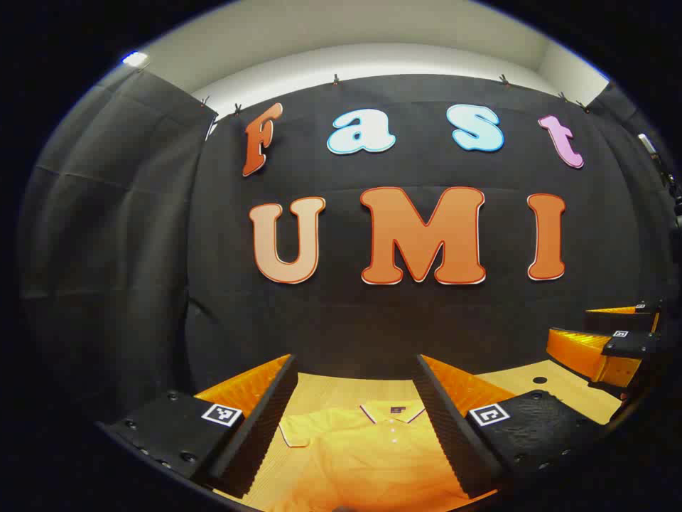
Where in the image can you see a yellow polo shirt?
(362, 451)

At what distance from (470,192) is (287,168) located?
25.54 inches

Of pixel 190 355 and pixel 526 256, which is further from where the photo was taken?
pixel 190 355

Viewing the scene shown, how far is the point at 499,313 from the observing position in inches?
22.67

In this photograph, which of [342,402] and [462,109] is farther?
[462,109]

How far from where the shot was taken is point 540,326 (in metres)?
0.498

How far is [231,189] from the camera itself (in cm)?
85.8

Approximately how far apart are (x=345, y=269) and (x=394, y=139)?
0.541m

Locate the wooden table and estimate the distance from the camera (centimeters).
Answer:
(341, 387), 62.2 centimeters

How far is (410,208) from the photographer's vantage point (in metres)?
0.660

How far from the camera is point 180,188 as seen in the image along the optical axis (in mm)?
758

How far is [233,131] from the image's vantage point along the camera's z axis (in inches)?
34.61

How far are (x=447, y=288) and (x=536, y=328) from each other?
37.3 centimetres

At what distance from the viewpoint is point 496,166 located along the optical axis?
56.9 cm

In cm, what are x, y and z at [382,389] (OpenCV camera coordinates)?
(12.5, 47.7, 59.5)

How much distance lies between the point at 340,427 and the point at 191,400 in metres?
0.521

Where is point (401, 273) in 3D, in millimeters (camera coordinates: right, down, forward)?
(183, 59, 667)

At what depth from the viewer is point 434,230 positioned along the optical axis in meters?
0.639

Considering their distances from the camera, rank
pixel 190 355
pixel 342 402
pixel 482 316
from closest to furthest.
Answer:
pixel 342 402, pixel 482 316, pixel 190 355
